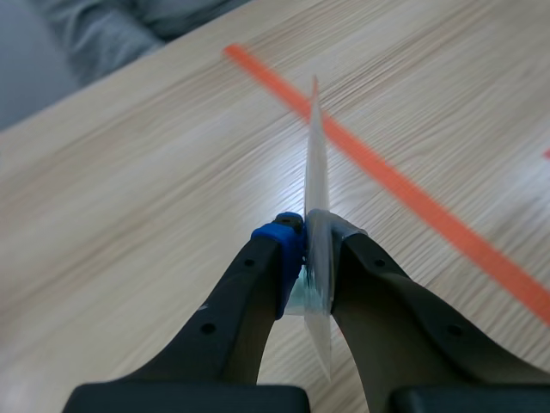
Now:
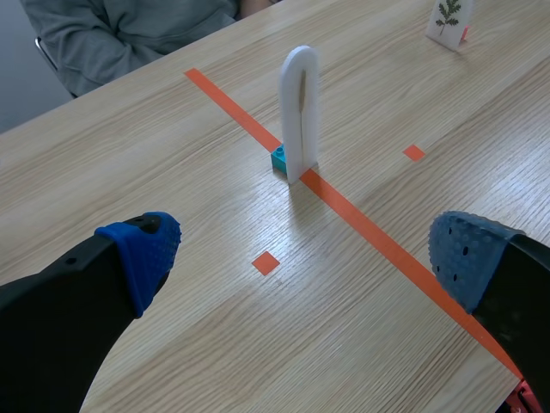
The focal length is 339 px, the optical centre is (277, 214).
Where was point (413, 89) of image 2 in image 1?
[544, 61]
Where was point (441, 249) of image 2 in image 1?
on the gripper
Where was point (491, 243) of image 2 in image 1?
on the gripper
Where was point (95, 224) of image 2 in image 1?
[113, 259]
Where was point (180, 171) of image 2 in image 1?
[224, 184]
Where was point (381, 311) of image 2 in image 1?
out of view
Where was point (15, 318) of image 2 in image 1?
on the gripper
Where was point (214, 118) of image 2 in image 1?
[265, 108]
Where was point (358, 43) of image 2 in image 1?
[451, 2]
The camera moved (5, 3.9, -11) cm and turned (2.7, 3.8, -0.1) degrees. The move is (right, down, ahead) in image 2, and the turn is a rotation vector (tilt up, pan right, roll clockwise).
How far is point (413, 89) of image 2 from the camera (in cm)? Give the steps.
Match in image 1: (544, 61)
Lens distortion: small
Corrected for the turn = (544, 61) rotated by (-2.7, -3.8, 0.1) degrees = (505, 87)
Shift in x = 505 - 413 = 92 px
Pixels from centre = 505 - 277 = 228 px
Depth = (focal length · move right - pixels from centre · move ahead) / shift = (339 · 5 - 228 · (-11)) / 92 = (1695 - (-2508)) / 92 = 4203 / 92 = 45.7 cm
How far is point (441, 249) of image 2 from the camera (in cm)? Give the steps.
Match in image 1: it moves with the camera, so can't triangulate
Estimated depth ≈ 10.4 cm
